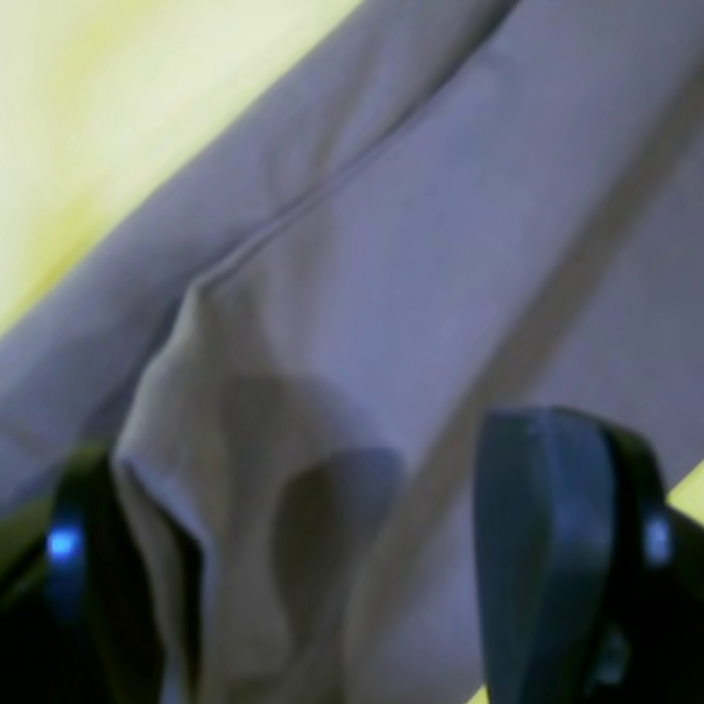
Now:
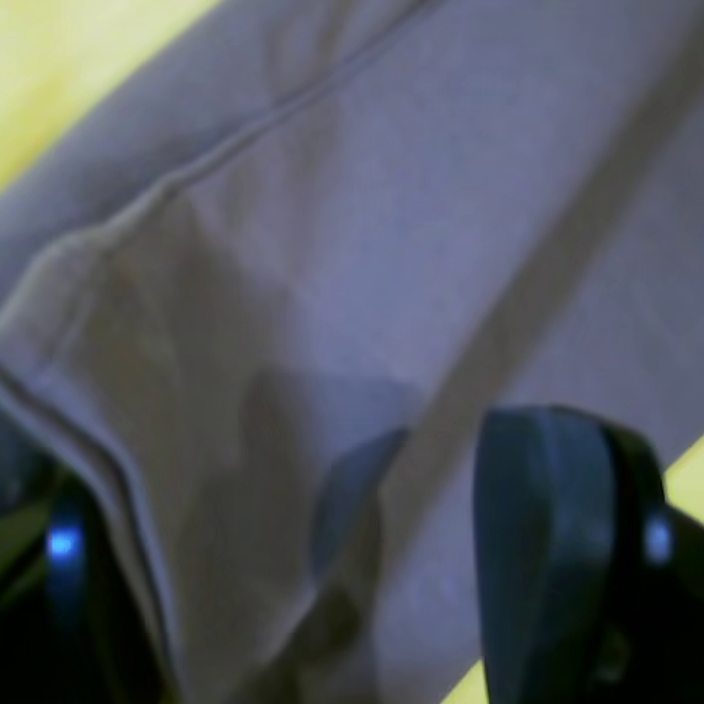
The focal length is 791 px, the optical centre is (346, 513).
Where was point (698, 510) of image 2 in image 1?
hidden
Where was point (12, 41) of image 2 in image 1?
[48, 166]
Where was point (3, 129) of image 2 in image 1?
[41, 240]
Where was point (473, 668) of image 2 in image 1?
[466, 702]
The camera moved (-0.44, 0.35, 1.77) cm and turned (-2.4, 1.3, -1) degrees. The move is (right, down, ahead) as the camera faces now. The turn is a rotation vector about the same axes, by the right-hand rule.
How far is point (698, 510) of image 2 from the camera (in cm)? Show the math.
Same point in image 1: hidden, so can't triangulate
Depth ~ 20.8 cm
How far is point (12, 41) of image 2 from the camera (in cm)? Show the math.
Same point in image 1: (48, 166)
Lens distortion: small
Without the rotation = (48, 166) rotated by (2.4, -1.3, 1) degrees = (28, 117)
Disparity in y = 117 - 41 = 76 px
Pixels from centre = 117 - 513 = -396 px
Depth = (focal length * move down - pixels from centre * move ahead) / disparity = (791 * 0.35 - (-396) * 1.77) / 76 = (276.85 - (-700.92)) / 76 = 977.77 / 76 = 12.9 cm
